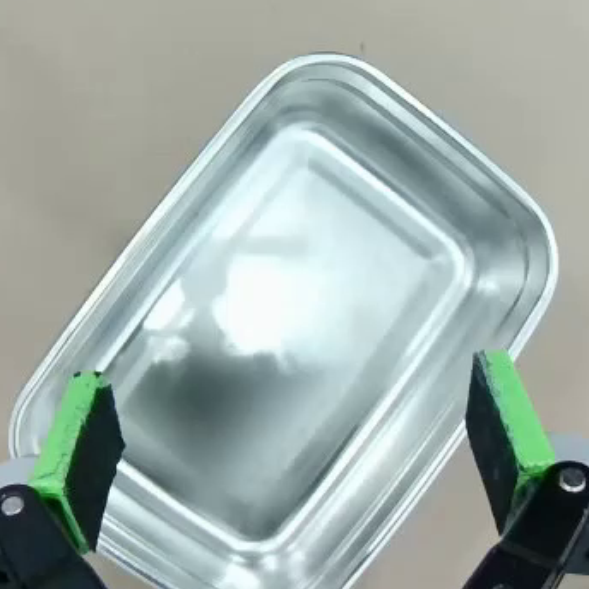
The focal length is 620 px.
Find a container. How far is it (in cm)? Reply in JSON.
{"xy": [286, 326], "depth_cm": 25.0}
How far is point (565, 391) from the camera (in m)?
0.266
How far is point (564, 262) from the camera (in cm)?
27.0
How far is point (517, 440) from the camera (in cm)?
10.2
